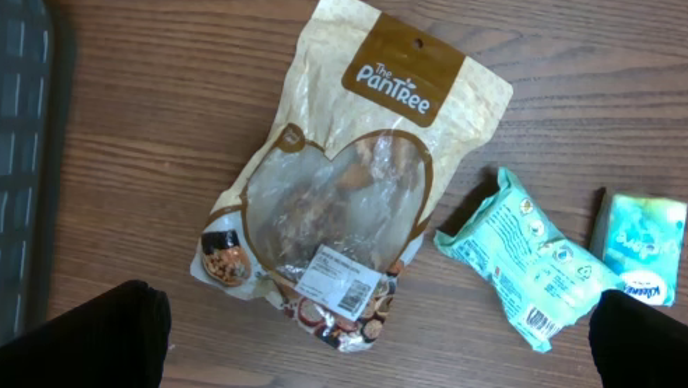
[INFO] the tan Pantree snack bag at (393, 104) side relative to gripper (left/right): right
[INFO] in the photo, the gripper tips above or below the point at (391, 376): above
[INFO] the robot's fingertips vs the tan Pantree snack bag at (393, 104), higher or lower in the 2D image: lower
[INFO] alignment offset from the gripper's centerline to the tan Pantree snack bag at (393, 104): right 1.3 centimeters; down 3.6 centimeters
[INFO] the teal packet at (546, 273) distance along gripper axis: 17.0 centimeters
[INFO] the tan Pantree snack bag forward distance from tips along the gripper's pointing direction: 21.7 centimeters
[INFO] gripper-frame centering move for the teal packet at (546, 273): right 11.7 centimeters; down 14.1 centimeters
